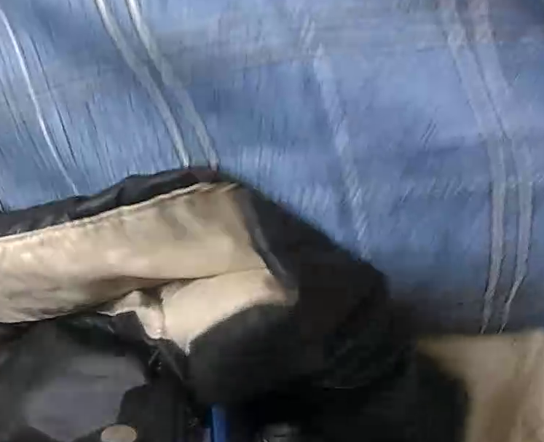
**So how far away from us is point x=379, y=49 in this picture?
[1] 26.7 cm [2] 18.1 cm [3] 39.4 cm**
2

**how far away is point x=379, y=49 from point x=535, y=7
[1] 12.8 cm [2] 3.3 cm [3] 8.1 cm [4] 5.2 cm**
3

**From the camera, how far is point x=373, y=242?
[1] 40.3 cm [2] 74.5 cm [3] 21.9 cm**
3

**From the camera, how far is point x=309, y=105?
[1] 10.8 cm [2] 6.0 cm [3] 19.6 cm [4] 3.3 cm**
3

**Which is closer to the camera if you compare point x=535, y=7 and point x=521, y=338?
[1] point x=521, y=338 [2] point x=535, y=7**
2

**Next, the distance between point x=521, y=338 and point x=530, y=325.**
1.0 cm.

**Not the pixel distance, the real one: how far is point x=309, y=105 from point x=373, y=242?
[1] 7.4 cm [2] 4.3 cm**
1

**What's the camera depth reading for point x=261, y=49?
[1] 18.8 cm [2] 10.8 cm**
1

